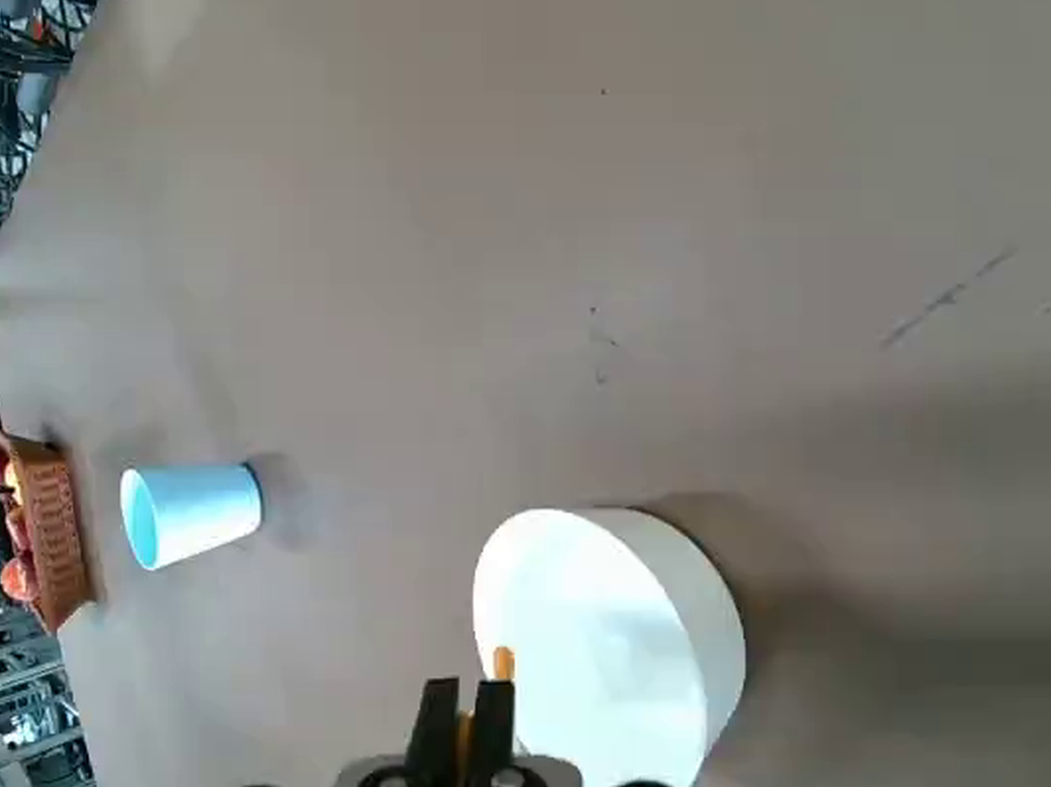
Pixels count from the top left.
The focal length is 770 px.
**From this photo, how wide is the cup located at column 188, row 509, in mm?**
About 65 mm.

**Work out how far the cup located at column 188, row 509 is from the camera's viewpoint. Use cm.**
About 54.6 cm.

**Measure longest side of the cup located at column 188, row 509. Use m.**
About 0.101 m.

